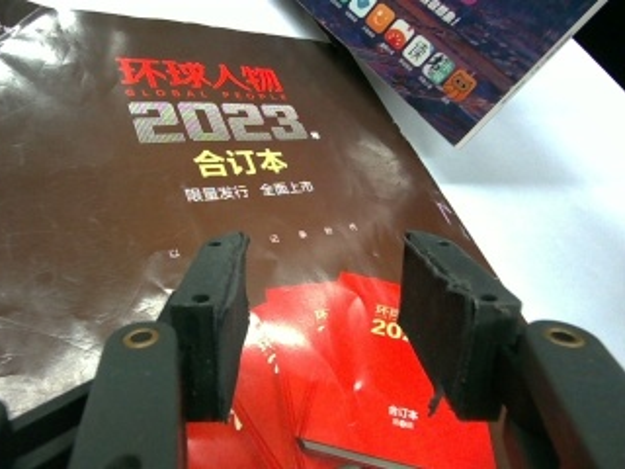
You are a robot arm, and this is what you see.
[request] Tell me the distance from the camera to pixel (362, 196). Answer in centimetres. Number only.
[reply] 19.9
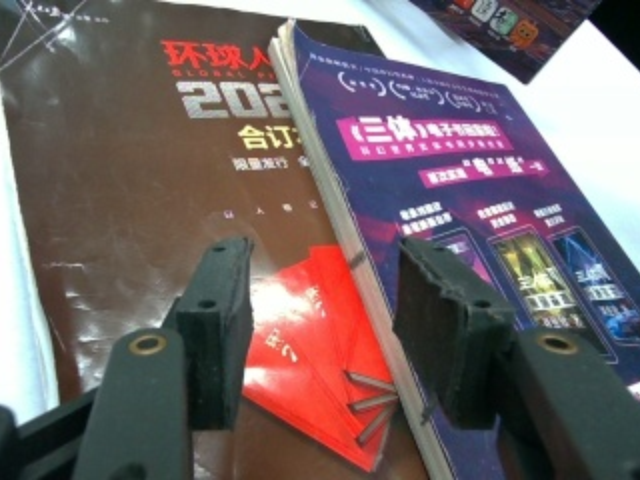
[request] Tell me the distance from the camera to pixel (9, 103). Answer in centimetres. Number only.
[reply] 14.5
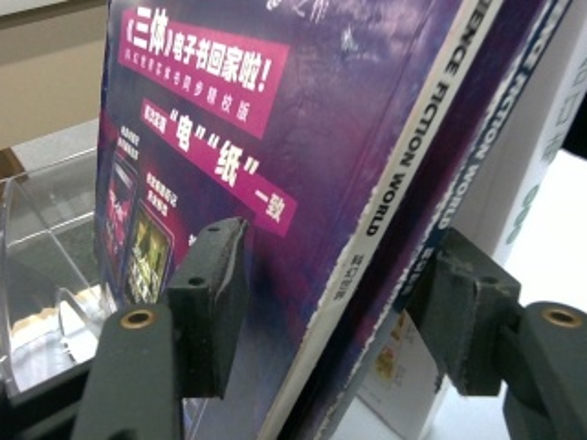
[request] Tell me the distance from the camera to pixel (340, 169). Answer in centimetres. Number only.
[reply] 7.6
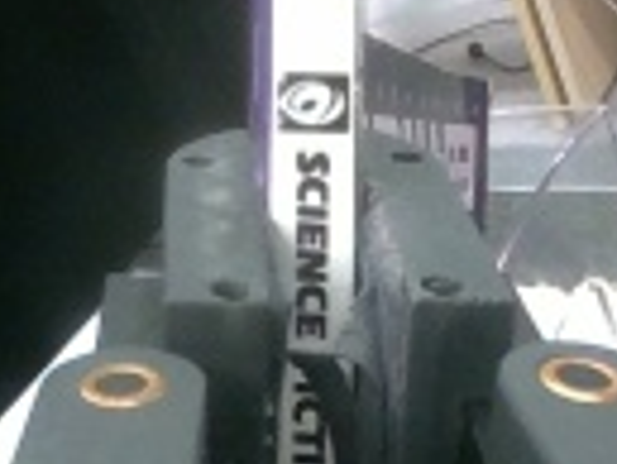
[request] Tell me the distance from the camera to pixel (227, 227). Answer in centimetres. Number only.
[reply] 9.0
